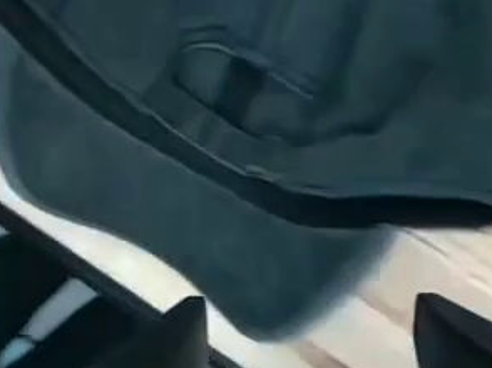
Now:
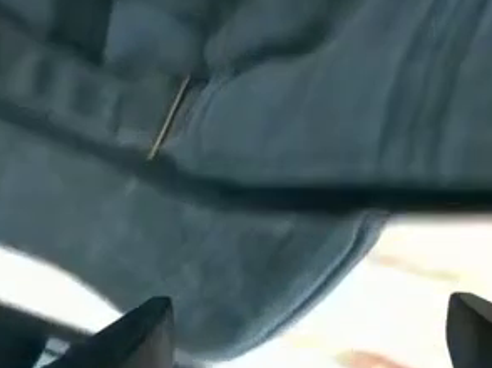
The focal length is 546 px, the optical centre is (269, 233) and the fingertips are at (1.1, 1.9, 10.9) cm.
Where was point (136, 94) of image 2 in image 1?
[262, 146]
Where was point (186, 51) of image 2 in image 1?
[298, 125]
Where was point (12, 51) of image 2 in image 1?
[190, 114]
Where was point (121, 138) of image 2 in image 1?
[248, 169]
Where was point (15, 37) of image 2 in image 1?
[195, 105]
